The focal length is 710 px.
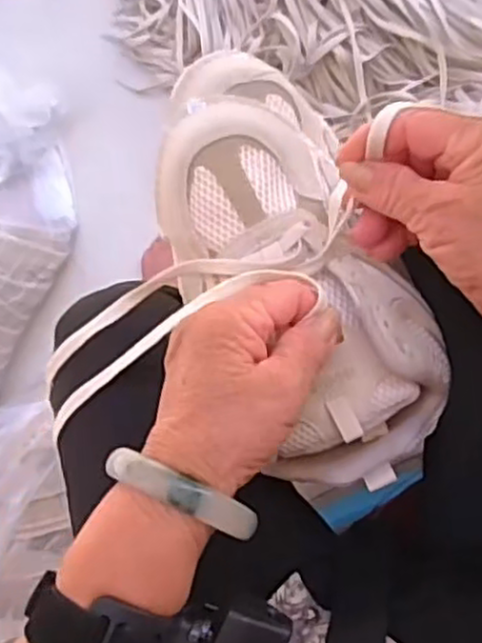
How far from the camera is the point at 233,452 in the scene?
0.28 metres

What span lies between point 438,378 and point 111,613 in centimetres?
20.6

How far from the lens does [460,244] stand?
30.8cm

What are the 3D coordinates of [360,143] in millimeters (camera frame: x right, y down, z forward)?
(58, -82, 342)

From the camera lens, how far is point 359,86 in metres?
0.75

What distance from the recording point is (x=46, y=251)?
2.732 feet

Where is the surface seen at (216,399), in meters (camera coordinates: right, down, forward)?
(-0.009, 0.032, 0.278)

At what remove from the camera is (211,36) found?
2.631 ft

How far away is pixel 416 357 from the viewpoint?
358mm

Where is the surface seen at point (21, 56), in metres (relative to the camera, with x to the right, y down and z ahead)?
(-0.264, -0.317, 0.938)

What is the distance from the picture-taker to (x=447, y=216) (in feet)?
1.01

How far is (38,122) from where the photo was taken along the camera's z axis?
2.769 ft

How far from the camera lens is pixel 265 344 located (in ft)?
1.01
